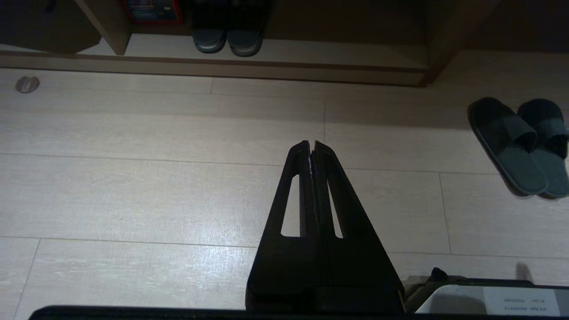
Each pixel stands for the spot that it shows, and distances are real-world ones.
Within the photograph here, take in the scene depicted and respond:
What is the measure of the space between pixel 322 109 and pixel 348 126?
0.270ft

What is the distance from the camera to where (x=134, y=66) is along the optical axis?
2.501ft

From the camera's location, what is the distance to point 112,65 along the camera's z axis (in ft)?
2.50

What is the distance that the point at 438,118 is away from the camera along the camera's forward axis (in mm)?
771

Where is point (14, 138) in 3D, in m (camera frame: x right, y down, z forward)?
(-0.685, -0.057, 0.722)

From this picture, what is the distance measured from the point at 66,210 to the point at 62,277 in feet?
0.48

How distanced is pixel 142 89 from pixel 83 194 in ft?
1.00

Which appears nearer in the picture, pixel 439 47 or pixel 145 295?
pixel 145 295

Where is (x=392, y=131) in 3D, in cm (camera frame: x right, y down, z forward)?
(27.9, -7.9, 75.5)

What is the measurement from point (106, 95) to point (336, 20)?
0.66 m

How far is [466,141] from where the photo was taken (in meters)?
0.75

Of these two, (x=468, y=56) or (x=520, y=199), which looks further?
(x=468, y=56)

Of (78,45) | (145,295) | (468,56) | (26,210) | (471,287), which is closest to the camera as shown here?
(471,287)

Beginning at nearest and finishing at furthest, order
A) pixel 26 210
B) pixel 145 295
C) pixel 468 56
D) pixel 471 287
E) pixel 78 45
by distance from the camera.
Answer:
pixel 471 287 < pixel 145 295 < pixel 26 210 < pixel 78 45 < pixel 468 56

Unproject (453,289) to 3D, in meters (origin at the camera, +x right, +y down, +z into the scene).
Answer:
(0.232, 0.177, 0.397)

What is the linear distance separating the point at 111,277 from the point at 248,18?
27.21 inches

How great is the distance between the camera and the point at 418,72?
0.75m

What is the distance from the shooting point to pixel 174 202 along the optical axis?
0.68 m

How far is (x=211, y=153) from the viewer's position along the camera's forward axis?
72.3 cm

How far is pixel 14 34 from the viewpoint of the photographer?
74.5 centimetres

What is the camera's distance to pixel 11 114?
2.438 ft

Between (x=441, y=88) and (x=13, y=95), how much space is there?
1.16m

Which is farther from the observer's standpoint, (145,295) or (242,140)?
(242,140)
